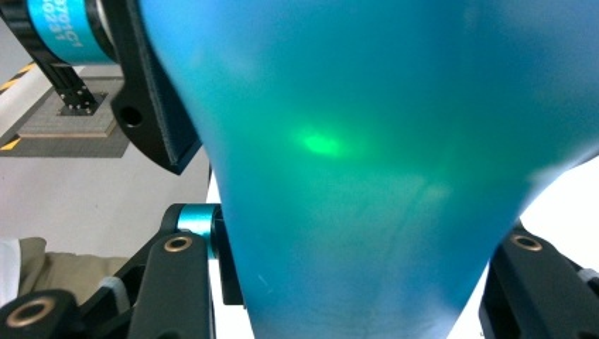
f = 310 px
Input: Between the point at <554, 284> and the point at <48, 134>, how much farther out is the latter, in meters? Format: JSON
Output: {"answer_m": 1.527}
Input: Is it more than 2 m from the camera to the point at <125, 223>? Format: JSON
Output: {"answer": false}
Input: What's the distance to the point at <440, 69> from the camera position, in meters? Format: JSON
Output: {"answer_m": 0.039}
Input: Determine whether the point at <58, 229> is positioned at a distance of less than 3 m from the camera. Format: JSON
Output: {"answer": true}
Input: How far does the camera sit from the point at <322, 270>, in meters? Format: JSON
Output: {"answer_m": 0.060}
